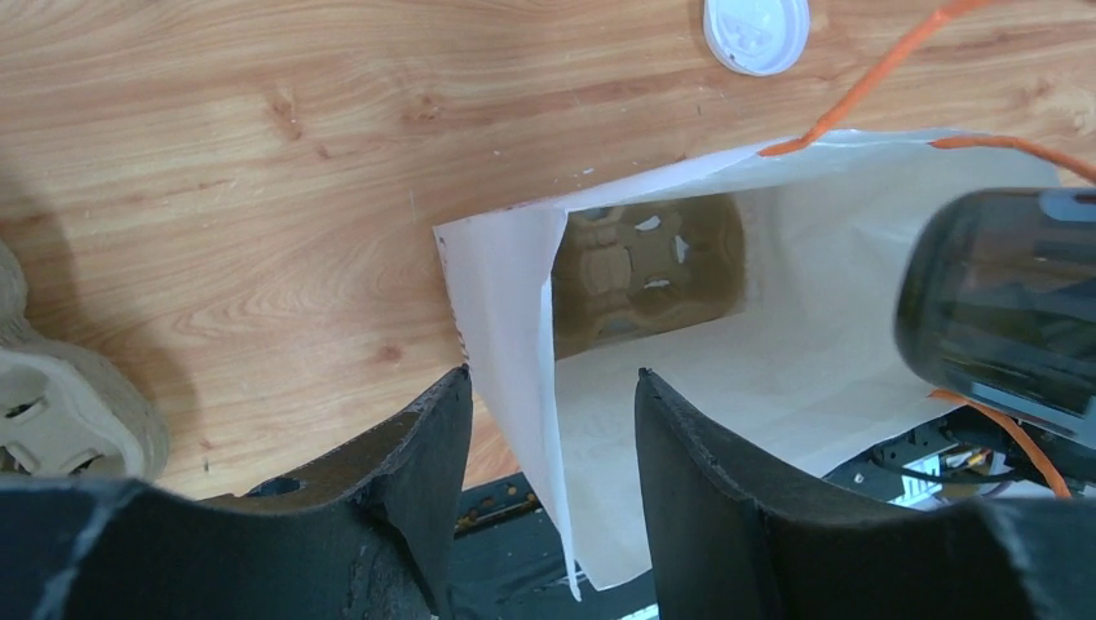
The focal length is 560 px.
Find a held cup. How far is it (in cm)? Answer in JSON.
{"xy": [1003, 310], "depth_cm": 14.6}
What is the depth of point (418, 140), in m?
0.386
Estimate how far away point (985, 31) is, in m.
0.515
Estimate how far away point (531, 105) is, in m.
0.405
